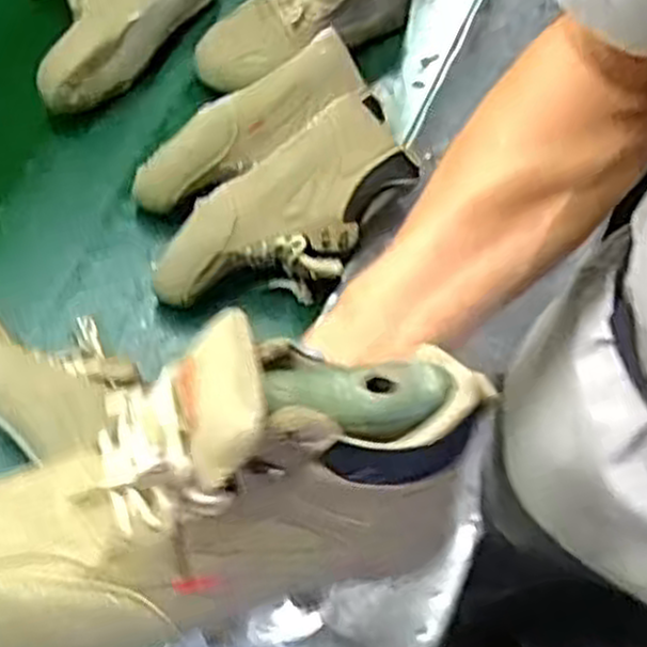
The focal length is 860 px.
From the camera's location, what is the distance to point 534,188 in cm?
49.1

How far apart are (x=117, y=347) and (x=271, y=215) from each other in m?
0.211

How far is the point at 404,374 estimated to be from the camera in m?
0.405

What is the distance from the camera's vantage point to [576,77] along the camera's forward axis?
483 millimetres

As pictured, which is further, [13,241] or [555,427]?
[13,241]

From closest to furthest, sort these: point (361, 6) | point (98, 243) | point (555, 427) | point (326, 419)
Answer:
point (326, 419)
point (555, 427)
point (98, 243)
point (361, 6)

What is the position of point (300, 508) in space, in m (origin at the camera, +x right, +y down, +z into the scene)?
(-0.011, 0.084, 0.383)

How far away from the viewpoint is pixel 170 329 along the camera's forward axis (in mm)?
904

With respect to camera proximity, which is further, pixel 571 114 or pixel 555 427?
pixel 555 427

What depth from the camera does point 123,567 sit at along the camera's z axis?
376 mm

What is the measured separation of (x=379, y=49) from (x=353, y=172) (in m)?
0.271

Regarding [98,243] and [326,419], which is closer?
[326,419]

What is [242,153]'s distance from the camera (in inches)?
35.77

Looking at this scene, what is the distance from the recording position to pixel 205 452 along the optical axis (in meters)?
0.350

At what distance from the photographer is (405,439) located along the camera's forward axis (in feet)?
1.283

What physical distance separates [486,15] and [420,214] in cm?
59.0

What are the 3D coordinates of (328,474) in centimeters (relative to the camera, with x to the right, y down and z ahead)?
(0.2, 6.7, 37.2)

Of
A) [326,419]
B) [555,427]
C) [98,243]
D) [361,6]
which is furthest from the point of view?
[361,6]

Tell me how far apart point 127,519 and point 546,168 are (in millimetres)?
290

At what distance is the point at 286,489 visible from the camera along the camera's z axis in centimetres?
37.2

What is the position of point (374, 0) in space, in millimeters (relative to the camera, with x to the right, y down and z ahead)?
(53, -356, 1038)

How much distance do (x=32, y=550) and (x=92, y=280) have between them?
56.0 centimetres

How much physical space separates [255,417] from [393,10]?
82.6 centimetres
